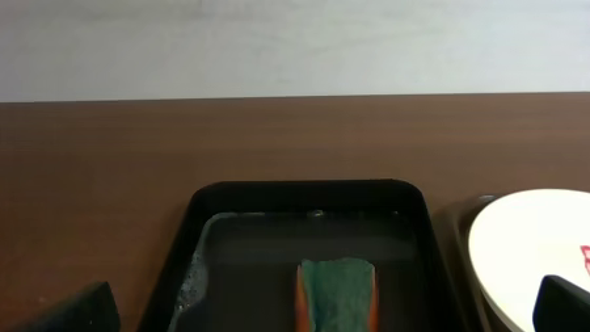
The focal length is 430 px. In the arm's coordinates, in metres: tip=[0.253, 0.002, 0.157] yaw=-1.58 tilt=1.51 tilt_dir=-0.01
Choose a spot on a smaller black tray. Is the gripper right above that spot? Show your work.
Smaller black tray: at (258, 225)
Where the gripper would land: below the image
Gap right in the image: about -0.061 m
Gap up in the image: about 0.220 m
Image right, in the arm's axes = (cos(yaw), sin(yaw)) = (cos(-1.58), sin(-1.58)) = (-0.009, -1.000)
Image up, in the arm's axes = (-sin(yaw), cos(yaw)) = (1.000, -0.009)
Move = gap right * image right + gap up * image up = -0.061 * (-0.009, -1.000) + 0.220 * (1.000, -0.009) = (0.221, 0.059) m
Target = tip + move = (0.253, 0.002) + (0.221, 0.059) = (0.474, 0.061) m
Distance to move = sqrt(0.221^2 + 0.059^2) = 0.229 m
Lined up (within 0.02 m)? 0.229 >= 0.02, so no
